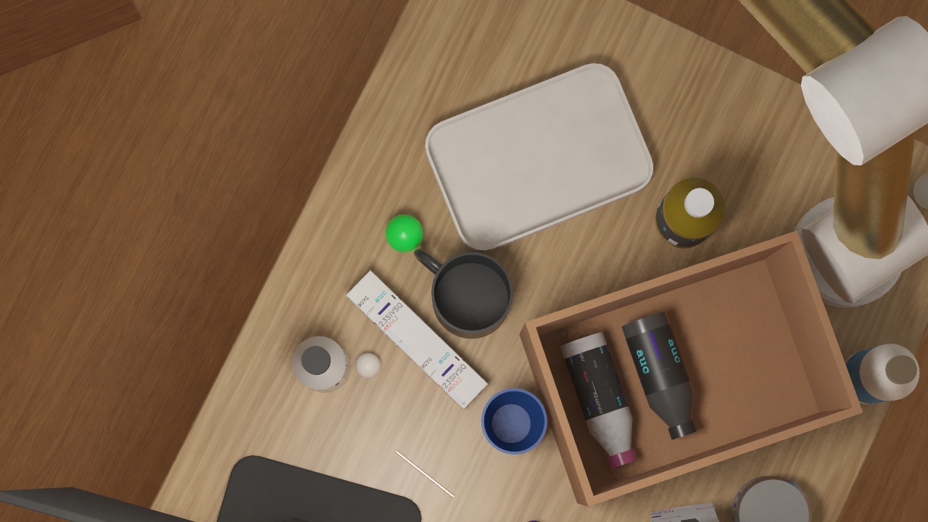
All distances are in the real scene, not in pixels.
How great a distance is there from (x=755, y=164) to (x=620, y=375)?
11.32 inches

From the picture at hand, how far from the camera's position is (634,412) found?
200.7 cm

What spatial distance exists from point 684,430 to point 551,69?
44.0cm

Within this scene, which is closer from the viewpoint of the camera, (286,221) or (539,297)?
(539,297)

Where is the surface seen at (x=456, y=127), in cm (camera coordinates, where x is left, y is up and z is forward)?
(0.9, 15.3, 204.3)

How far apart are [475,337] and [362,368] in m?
0.13

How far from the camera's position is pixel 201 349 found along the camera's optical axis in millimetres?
2680

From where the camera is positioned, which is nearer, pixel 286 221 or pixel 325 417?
pixel 325 417

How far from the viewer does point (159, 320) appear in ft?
8.81

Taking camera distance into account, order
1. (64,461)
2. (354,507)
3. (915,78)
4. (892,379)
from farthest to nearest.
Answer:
(64,461) > (354,507) > (892,379) > (915,78)

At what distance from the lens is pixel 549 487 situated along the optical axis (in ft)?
6.56

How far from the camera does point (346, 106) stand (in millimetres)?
2723

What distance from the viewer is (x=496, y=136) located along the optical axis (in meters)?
2.04

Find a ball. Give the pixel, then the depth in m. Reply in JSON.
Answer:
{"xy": [367, 365], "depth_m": 1.986}

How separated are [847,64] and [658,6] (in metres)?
1.19

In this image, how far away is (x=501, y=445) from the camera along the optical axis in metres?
1.94

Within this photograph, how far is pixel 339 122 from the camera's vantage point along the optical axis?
8.925 ft

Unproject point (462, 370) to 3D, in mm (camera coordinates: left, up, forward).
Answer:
(1, -121, 1974)
